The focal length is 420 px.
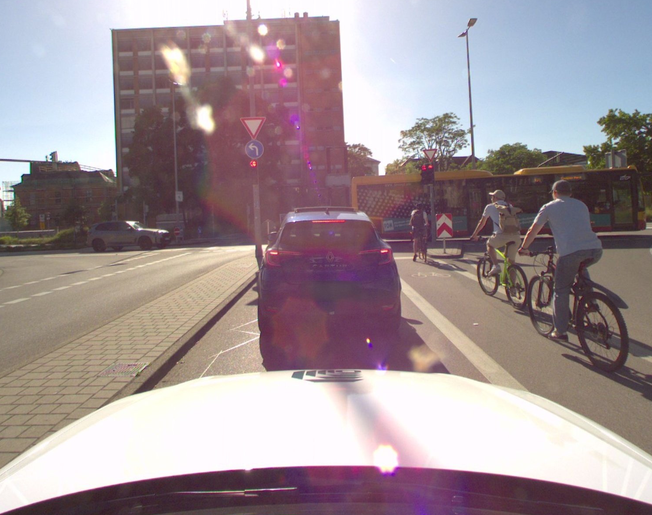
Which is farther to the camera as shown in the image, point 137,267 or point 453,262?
point 137,267

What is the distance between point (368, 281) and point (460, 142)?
73.3 m

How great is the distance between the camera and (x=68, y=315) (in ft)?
22.8

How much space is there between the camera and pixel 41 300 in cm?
858

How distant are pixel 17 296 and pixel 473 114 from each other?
78.6 feet

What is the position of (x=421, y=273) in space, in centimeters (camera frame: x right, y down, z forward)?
(227, 34, 1030)

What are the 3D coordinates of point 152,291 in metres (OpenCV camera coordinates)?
(-3.53, 0.66, 8.65)

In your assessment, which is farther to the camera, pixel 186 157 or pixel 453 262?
pixel 186 157

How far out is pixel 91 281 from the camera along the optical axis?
11035 millimetres

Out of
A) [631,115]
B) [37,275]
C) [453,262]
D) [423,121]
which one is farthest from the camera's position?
[423,121]

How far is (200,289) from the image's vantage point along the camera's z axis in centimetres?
822

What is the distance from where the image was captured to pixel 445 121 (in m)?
63.9

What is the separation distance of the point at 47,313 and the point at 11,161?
71.5ft

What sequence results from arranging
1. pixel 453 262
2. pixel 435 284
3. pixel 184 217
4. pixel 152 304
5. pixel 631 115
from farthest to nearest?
1. pixel 184 217
2. pixel 631 115
3. pixel 453 262
4. pixel 435 284
5. pixel 152 304

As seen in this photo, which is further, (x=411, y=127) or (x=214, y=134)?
(x=411, y=127)

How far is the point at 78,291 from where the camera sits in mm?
9554

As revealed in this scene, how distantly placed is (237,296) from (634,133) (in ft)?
178

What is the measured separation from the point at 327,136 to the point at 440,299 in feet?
244

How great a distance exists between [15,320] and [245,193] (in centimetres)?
4521

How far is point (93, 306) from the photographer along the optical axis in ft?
24.5

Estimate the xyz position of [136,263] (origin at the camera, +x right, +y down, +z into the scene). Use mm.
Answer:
(-6970, 173, 15598)

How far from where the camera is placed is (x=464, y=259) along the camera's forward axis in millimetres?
13094

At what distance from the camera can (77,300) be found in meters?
8.34
